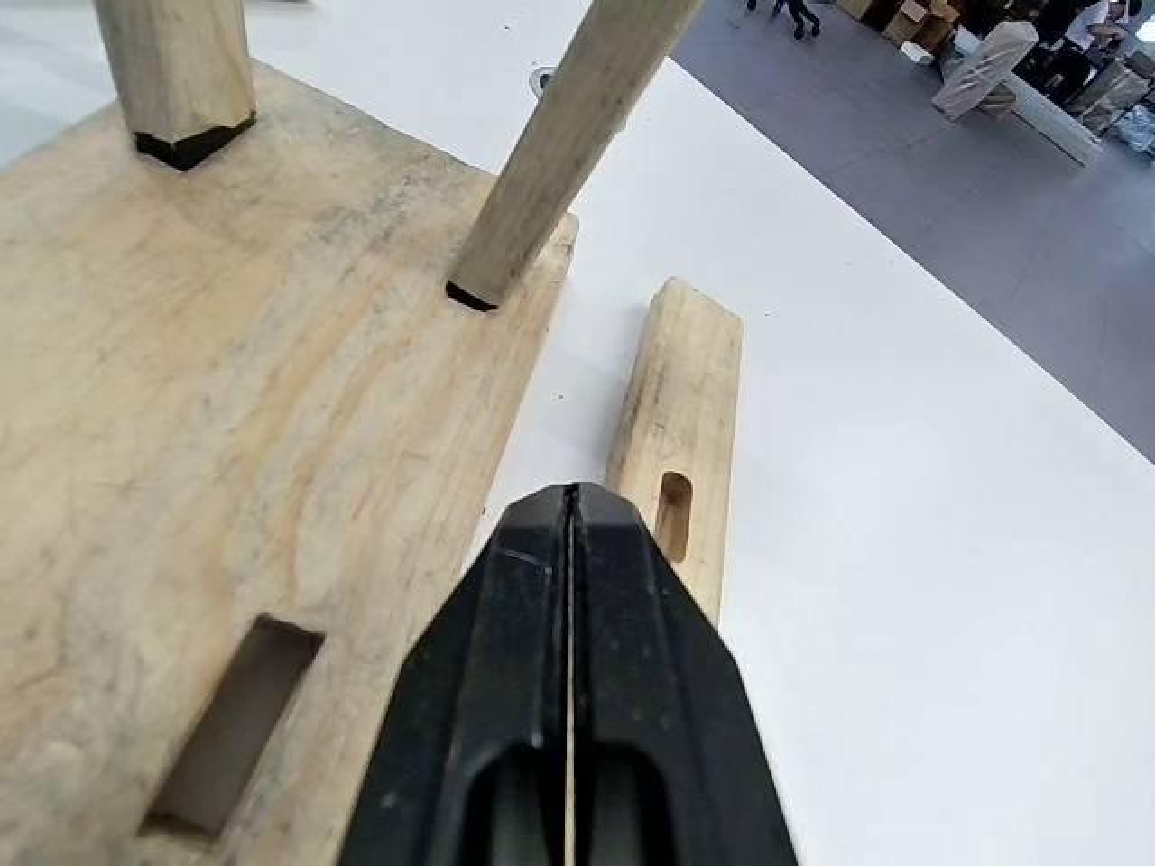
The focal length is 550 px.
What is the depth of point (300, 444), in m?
0.121
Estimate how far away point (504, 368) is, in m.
0.155
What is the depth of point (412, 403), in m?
0.138
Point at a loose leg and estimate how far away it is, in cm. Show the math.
Position in the image: (681, 406)
Endpoints: (613, 443), (732, 454)
Size in pixels = √((732 − 613)² + (454 − 443)²) = 120 px
Real size ≈ 3.8 cm
Distance from the camera = focal length × real size / size in pixels = 550 × 3.8 / 120 = 17.4 cm
